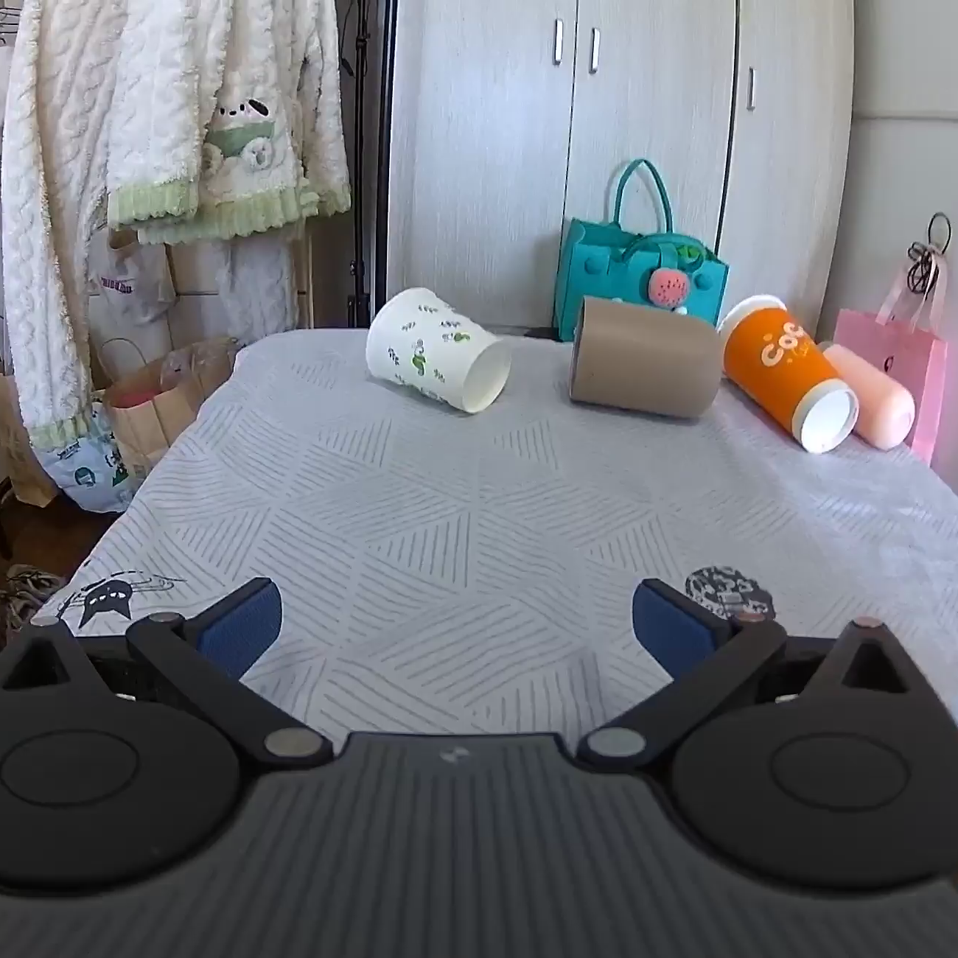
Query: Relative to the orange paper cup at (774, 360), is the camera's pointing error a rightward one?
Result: No.
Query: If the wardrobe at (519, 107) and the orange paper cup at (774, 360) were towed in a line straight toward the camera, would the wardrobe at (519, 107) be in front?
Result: No.
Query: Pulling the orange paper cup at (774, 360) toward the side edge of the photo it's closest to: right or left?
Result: Right.
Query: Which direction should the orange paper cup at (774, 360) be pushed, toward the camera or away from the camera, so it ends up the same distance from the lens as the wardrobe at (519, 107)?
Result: Away from the camera.
